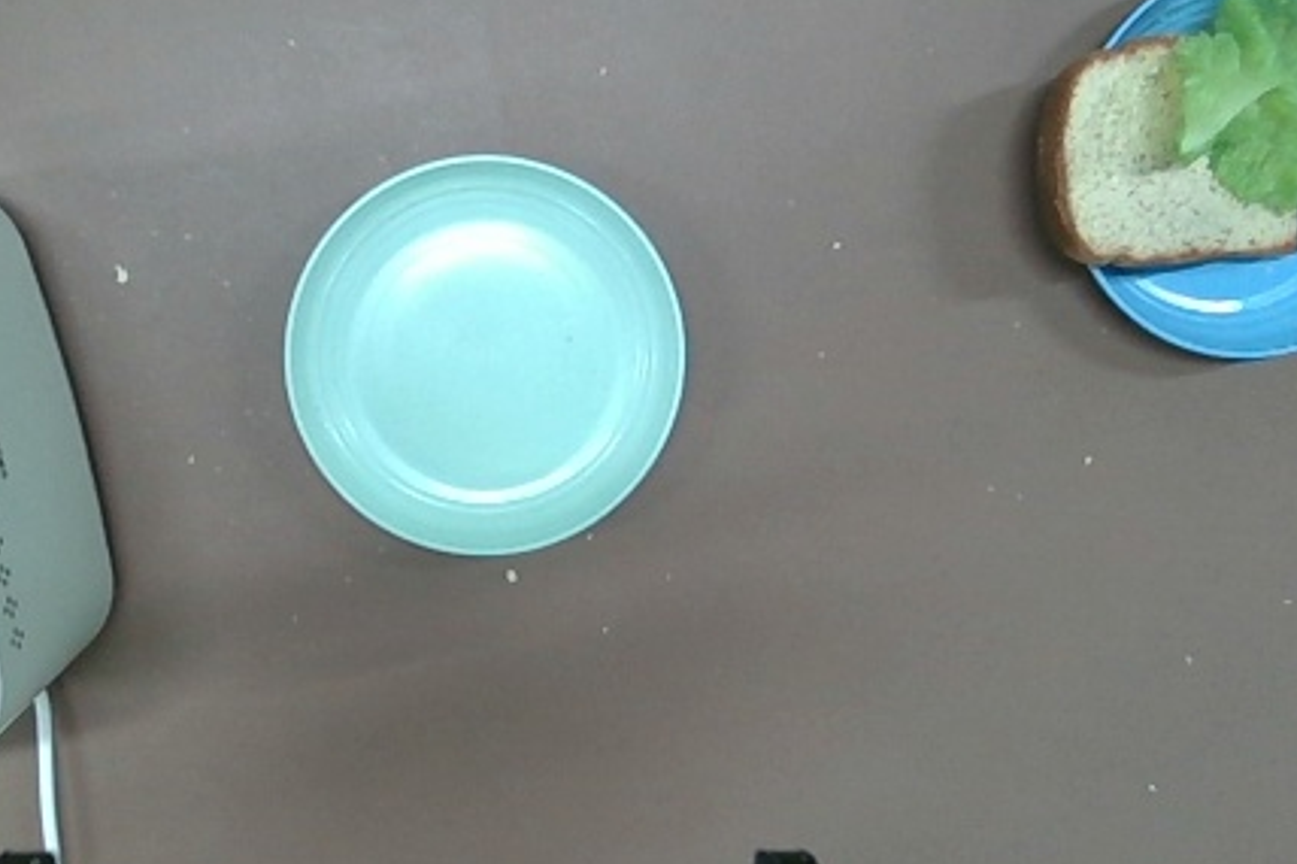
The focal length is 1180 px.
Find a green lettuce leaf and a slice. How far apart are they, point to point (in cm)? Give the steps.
Green lettuce leaf: at (1286, 86), depth ≈ 55.8 cm
Slice: at (1125, 204), depth ≈ 56.5 cm
Offset across the image ≈ 9.2 cm
Depth offset = 56.5 - 55.8 = 0.7 cm
Distance = sqrt(offset across the image^2 + depth offset^2) = sqrt(9.2^2 + 0.7^2) = 9.2 cm
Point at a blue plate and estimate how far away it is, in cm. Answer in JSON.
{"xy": [1274, 304], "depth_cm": 60.4}
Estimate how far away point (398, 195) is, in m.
0.575
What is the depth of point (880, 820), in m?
0.649
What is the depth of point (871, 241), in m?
0.605
